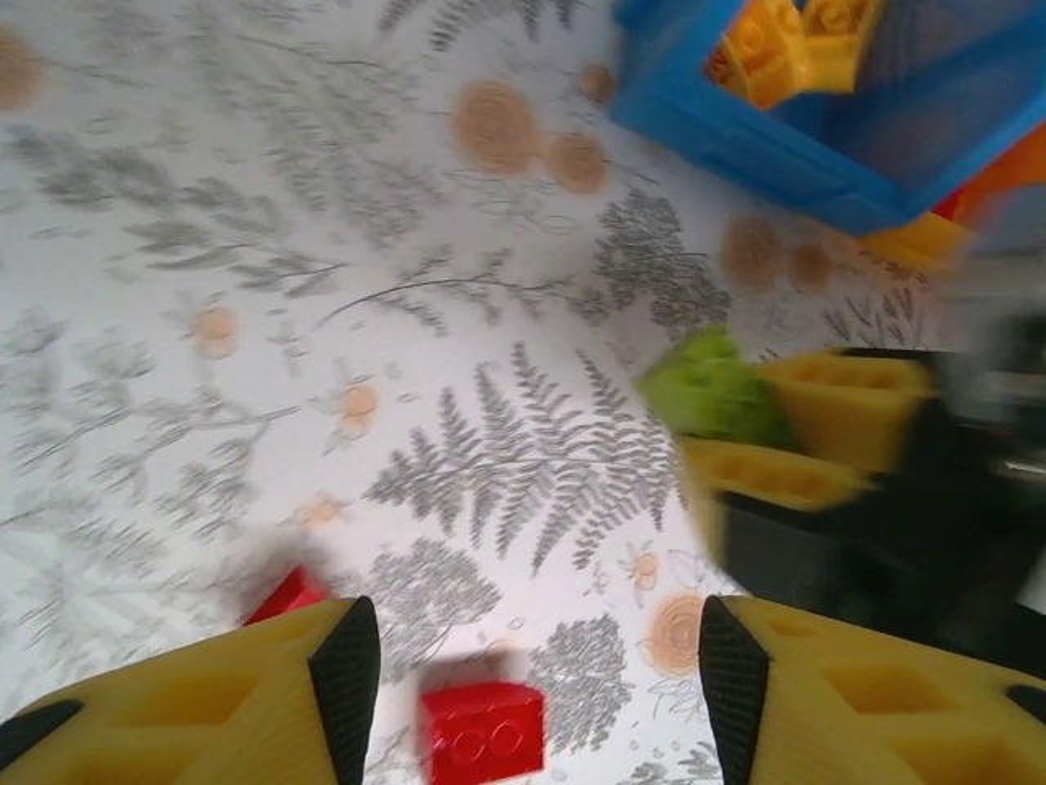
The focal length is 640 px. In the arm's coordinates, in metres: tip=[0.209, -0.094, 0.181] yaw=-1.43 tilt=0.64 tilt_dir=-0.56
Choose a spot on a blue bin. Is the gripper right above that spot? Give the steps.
Blue bin: at (950, 94)
Where the gripper would land: (350, 494)
Gap right in the image ≈ 0.248 m
Gap up in the image ≈ 0.168 m
Image right, in the arm's axes = (cos(yaw), sin(yaw)) = (cos(-1.43), sin(-1.43)) = (0.140, -0.990)
Image up, in the arm's axes = (-sin(yaw), cos(yaw)) = (0.990, 0.140)
Move = gap right · image right + gap up · image up = 0.248 · (0.140, -0.990) + 0.168 · (0.990, 0.140) = (0.201, -0.222) m
Goal = tip + move = (0.209, -0.094) + (0.201, -0.222) = (0.410, -0.316) m
Distance to move = √(0.201² + (-0.222)²) = 0.299 m
Lined up (within 0.02 m)? 0.299 ≥ 0.02, so no
